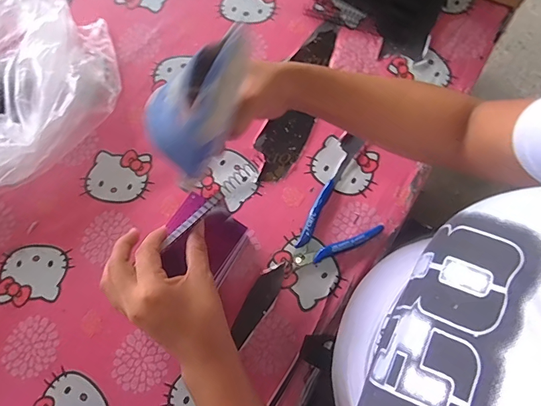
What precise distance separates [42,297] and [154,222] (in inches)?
6.21

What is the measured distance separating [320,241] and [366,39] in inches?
11.94

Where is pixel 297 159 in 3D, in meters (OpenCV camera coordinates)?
(0.035, -0.057, 0.518)

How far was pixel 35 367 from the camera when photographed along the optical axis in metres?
0.454

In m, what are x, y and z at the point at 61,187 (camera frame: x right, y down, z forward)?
(-0.270, -0.020, 0.514)

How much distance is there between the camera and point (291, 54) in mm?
570

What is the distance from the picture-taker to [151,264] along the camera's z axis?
32.7 centimetres

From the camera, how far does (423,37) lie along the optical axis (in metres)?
0.558

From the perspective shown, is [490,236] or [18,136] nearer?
[490,236]

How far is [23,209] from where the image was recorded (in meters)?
0.507

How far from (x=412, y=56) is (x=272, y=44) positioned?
0.198 metres

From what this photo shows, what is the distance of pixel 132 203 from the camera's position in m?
0.508

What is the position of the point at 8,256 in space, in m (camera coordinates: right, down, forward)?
(-0.326, 0.066, 0.492)

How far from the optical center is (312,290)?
1.538 ft

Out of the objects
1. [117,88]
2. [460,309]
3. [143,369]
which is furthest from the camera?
[117,88]

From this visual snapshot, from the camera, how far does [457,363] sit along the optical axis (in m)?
0.215

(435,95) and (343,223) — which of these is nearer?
(435,95)

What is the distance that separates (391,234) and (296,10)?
0.358m

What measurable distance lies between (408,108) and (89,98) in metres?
0.396

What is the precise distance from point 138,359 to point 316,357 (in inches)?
8.01

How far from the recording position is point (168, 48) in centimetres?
57.3

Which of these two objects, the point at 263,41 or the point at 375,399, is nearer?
the point at 375,399

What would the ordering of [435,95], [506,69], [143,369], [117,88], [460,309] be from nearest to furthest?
[460,309] < [435,95] < [143,369] < [117,88] < [506,69]
